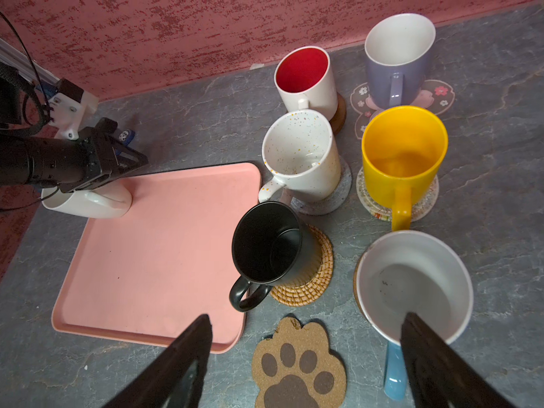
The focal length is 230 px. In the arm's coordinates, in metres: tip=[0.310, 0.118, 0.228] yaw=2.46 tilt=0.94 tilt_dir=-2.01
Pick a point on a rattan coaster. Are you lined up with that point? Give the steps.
Rattan coaster: at (292, 296)
Spot straight below the gripper: (355, 318)
Error right in the picture ≈ -0.081 m
Error up in the picture ≈ 0.025 m
Picture right, in the arm's axes = (cos(yaw), sin(yaw)) = (cos(2.46), sin(2.46)) = (-0.777, 0.630)
Picture up, in the arm's axes = (-sin(yaw), cos(yaw)) = (-0.630, -0.777)
Move = error right × picture right + error up × picture up = -0.081 × (-0.777, 0.630) + 0.025 × (-0.630, -0.777) = (0.047, -0.070) m
Goal = tip + move = (0.310, 0.118) + (0.047, -0.070) = (0.357, 0.048) m
Length of the move = √(0.047² + (-0.070)²) = 0.084 m
Lined up (within 0.02 m)? 0.084 ≥ 0.02, so no
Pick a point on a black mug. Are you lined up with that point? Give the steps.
Black mug: at (276, 247)
Spot straight below the gripper: (355, 318)
Error right in the picture ≈ -0.102 m
Error up in the picture ≈ 0.086 m
Picture right, in the arm's axes = (cos(yaw), sin(yaw)) = (cos(2.46), sin(2.46)) = (-0.777, 0.630)
Picture up, in the arm's axes = (-sin(yaw), cos(yaw)) = (-0.630, -0.777)
Move = error right × picture right + error up × picture up = -0.102 × (-0.777, 0.630) + 0.086 × (-0.630, -0.777) = (0.025, -0.131) m
Goal = tip + move = (0.310, 0.118) + (0.025, -0.131) = (0.335, -0.013) m
Length of the move = √(0.025² + (-0.131)²) = 0.133 m
Lined up (within 0.02 m)? 0.133 ≥ 0.02, so no
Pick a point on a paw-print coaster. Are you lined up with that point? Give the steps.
Paw-print coaster: at (299, 374)
Spot straight below the gripper: (355, 318)
Error right in the picture ≈ -0.071 m
Error up in the picture ≈ -0.057 m
Picture right, in the arm's axes = (cos(yaw), sin(yaw)) = (cos(2.46), sin(2.46)) = (-0.777, 0.630)
Picture up, in the arm's axes = (-sin(yaw), cos(yaw)) = (-0.630, -0.777)
Move = error right × picture right + error up × picture up = -0.071 × (-0.777, 0.630) + (-0.057) × (-0.630, -0.777) = (0.091, 0.000) m
Goal = tip + move = (0.310, 0.118) + (0.091, 0.000) = (0.401, 0.118) m
Length of the move = √(0.091² + 0.000²) = 0.091 m
Lined up (within 0.02 m)? 0.091 ≥ 0.02, so no
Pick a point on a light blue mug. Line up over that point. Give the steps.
Light blue mug: at (401, 38)
Spot straight below the gripper: (355, 318)
Error right in the picture ≈ 0.106 m
Error up in the picture ≈ 0.339 m
Picture right, in the arm's axes = (cos(yaw), sin(yaw)) = (cos(2.46), sin(2.46)) = (-0.777, 0.630)
Picture up, in the arm's axes = (-sin(yaw), cos(yaw)) = (-0.630, -0.777)
Move = error right × picture right + error up × picture up = 0.106 × (-0.777, 0.630) + 0.339 × (-0.630, -0.777) = (-0.296, -0.197) m
Goal = tip + move = (0.310, 0.118) + (-0.296, -0.197) = (0.014, -0.079) m
Length of the move = √((-0.296)² + (-0.197)²) = 0.356 m
Lined up before moving (within 0.02 m)? 0.356 ≥ 0.02, so no
